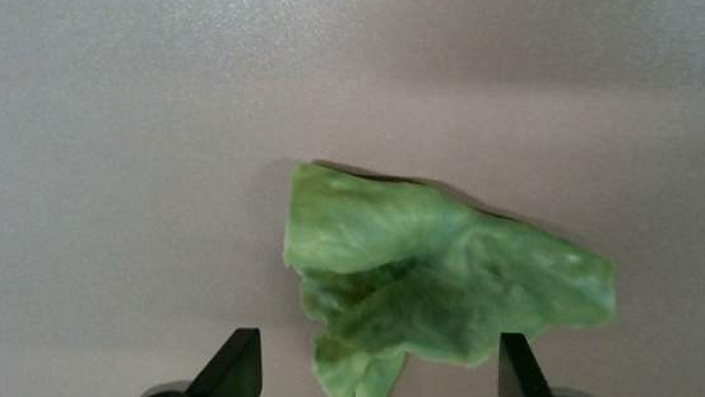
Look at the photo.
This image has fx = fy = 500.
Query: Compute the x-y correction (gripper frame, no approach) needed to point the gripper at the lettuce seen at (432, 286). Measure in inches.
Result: 0.7 inches to the right, 0.9 inches up
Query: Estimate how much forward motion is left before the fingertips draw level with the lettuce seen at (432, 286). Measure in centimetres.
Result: 0.7 centimetres
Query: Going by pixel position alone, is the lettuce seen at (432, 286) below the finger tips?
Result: no
